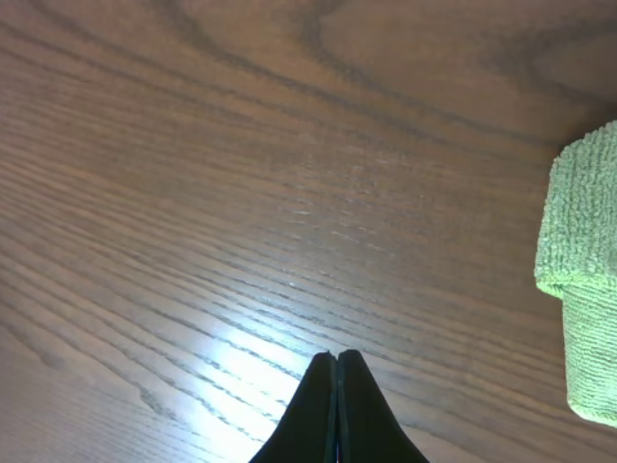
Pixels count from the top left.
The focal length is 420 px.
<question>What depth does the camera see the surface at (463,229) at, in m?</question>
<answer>roughly 0.207m</answer>
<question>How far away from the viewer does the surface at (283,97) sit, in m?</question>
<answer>roughly 0.231m</answer>
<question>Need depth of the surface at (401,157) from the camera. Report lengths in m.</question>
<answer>roughly 0.214m</answer>
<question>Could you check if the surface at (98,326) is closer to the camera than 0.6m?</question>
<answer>yes</answer>
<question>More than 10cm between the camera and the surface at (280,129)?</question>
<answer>yes</answer>
